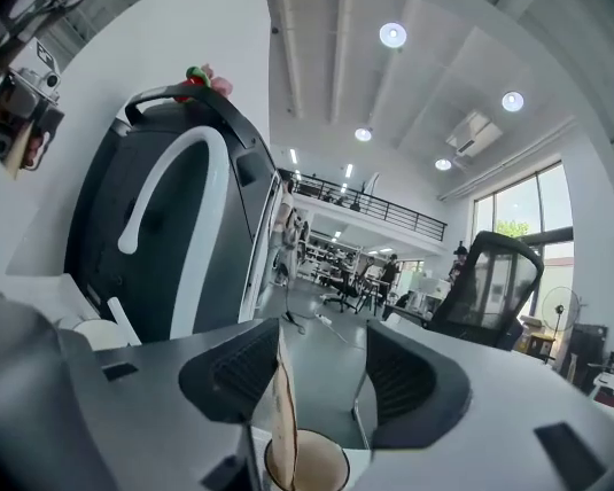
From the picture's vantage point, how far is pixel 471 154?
142.74 inches

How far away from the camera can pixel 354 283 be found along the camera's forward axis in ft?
10.382

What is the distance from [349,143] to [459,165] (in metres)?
4.030

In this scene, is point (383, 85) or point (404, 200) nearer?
point (383, 85)

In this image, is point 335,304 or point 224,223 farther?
point 335,304

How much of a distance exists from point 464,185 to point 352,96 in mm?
4862

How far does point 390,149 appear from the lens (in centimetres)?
575.3

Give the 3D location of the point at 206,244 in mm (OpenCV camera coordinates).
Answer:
(-69, 0, 111)

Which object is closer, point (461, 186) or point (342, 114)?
point (461, 186)

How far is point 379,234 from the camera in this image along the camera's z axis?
19.251 feet

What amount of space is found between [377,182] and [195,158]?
665.6 cm

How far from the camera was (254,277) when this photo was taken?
711 millimetres

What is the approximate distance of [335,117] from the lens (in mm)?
5493

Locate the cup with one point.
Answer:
(321, 469)

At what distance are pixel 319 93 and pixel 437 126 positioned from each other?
162.52 inches

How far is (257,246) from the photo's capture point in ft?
2.164

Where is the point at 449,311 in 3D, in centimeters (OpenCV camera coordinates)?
(48.8, 23.7, 47.4)

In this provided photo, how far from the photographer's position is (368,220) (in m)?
5.755

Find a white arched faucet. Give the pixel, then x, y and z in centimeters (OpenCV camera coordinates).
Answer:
[212, 191], at (-6.8, -3.9, 11.5)
